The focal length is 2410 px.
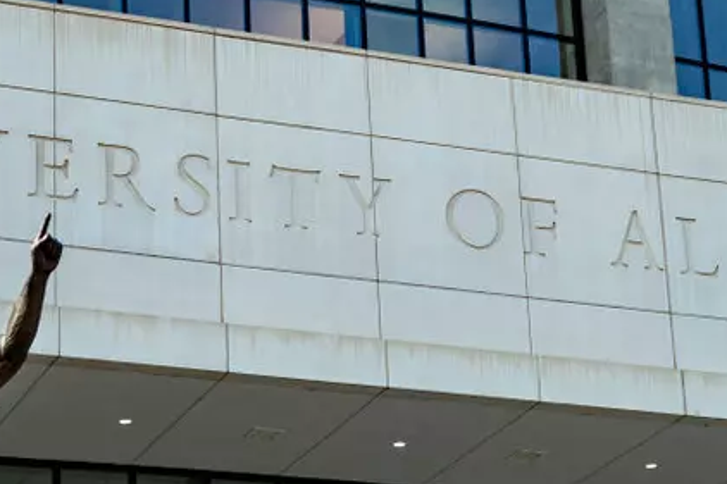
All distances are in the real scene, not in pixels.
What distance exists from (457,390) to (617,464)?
320cm

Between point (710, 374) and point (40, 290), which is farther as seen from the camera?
point (710, 374)

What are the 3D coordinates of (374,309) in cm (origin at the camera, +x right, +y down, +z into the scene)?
(11, 65, 2321)

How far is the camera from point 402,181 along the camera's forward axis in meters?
23.9

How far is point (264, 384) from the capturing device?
22.5 metres

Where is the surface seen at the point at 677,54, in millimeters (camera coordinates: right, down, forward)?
(3680, -2196, 28307)

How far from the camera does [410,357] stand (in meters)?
22.9

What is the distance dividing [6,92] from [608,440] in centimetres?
704

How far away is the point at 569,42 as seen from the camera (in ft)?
92.2

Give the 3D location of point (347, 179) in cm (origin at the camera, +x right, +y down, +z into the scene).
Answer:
(-16, -61, 2369)

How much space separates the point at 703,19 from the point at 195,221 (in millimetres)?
8552

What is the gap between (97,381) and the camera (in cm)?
2206

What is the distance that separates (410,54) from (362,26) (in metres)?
0.62

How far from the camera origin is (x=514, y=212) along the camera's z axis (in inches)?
954

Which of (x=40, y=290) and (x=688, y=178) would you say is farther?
(x=688, y=178)

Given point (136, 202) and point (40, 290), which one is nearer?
point (40, 290)

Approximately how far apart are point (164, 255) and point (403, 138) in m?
2.99

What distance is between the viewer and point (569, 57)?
2803 cm

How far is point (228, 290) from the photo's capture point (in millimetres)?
22688

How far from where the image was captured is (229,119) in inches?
922

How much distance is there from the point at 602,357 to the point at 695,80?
5502 millimetres
